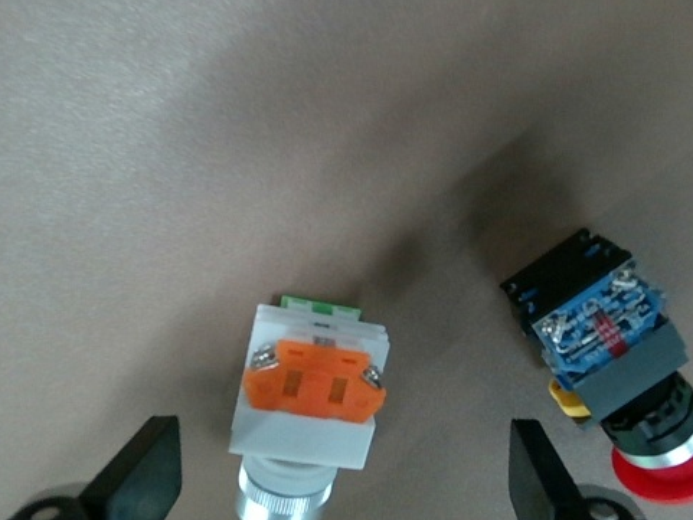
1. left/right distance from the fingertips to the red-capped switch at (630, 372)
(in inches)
Right 3.1in.
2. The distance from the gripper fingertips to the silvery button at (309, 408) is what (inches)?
Roughly 0.9in.
